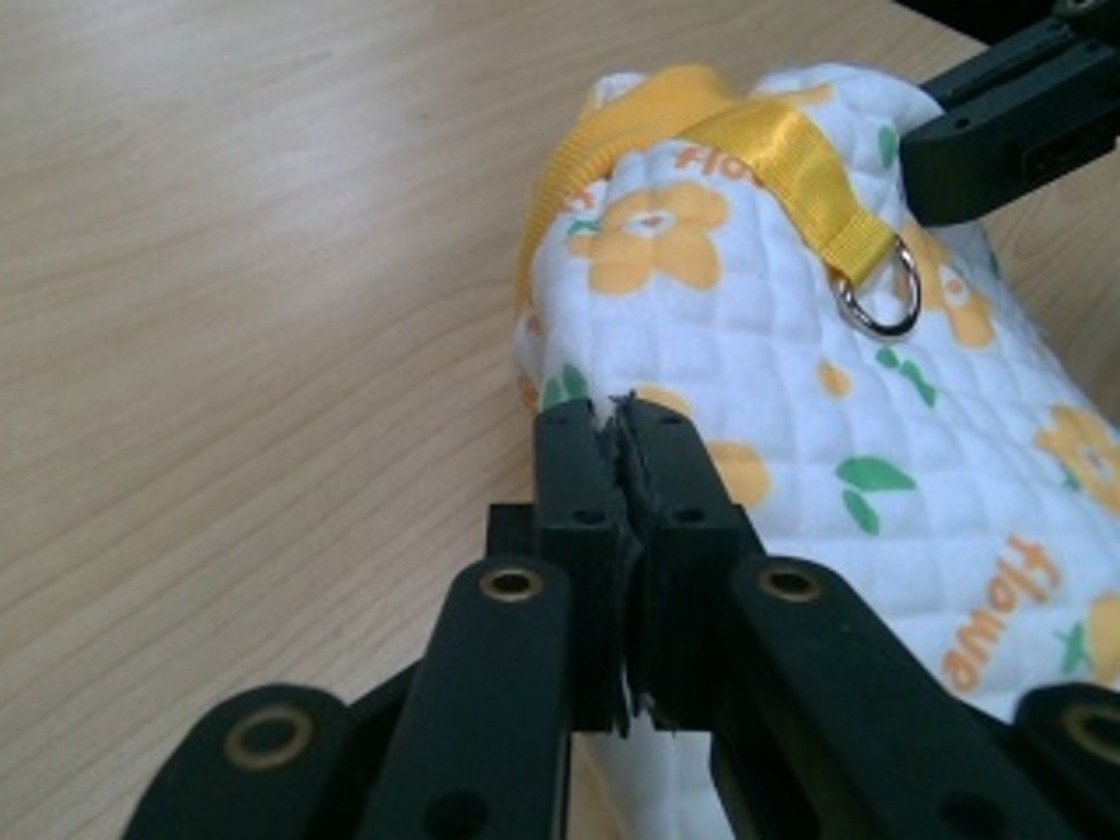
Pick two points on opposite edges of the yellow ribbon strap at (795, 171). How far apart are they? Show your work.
Physical size ~ 4.0 cm
Edges: (725, 109), (887, 253)
Size in the image = sqrt((887 - 725)**2 + (253 - 109)**2) = 217 px
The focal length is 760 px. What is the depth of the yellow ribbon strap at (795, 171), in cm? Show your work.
Distance from the camera = focal length * physical size / size in the image = 760 * 4.0 / 217 = 14.0 cm
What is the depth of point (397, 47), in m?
0.345
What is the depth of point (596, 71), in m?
0.355
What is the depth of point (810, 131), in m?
0.135
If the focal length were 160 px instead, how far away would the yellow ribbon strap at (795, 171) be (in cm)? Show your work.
Distance from the camera = focal length * physical size / size in the image = 160 * 4.0 / 217 = 2.9 cm
